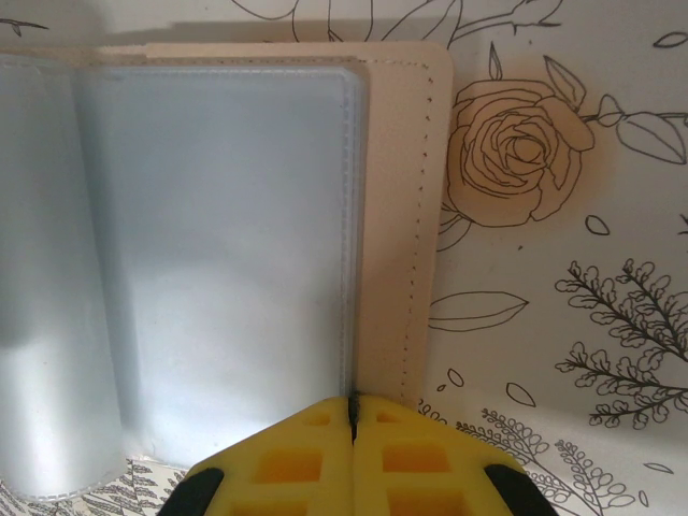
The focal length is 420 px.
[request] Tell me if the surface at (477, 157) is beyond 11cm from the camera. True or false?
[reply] false
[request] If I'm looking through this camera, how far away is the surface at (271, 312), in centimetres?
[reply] about 8.8cm
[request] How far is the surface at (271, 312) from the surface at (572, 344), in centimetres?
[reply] about 6.0cm
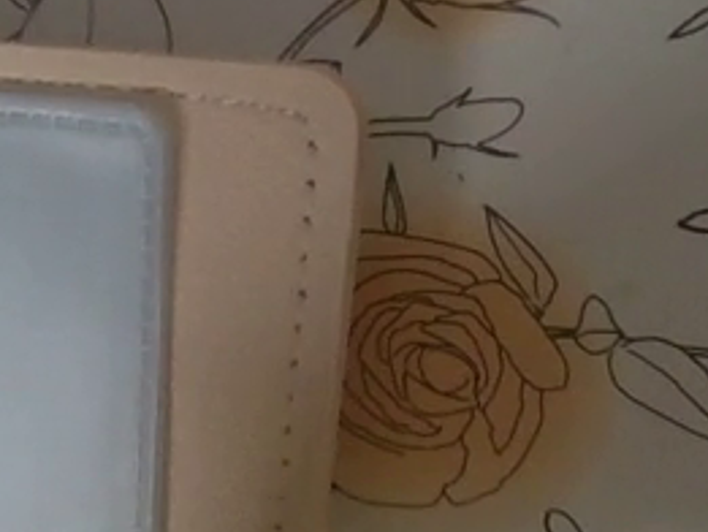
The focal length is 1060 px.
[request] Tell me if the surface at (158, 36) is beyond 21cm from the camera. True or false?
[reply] false
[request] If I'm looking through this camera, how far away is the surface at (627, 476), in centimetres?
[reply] about 9.6cm
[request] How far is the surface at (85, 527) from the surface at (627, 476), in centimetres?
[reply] about 5.0cm
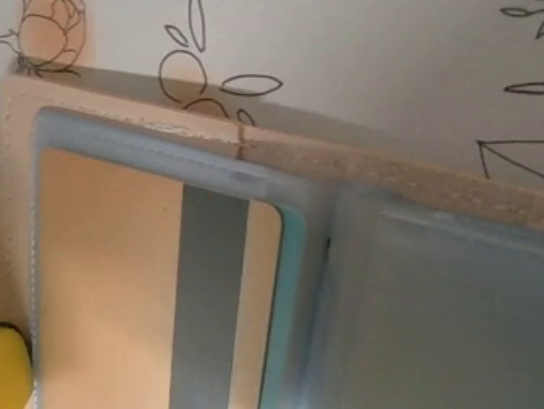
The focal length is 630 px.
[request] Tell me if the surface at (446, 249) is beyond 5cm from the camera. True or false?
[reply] true
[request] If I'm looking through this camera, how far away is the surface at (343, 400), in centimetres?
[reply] about 9.9cm
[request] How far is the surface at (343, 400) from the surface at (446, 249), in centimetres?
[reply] about 2.9cm
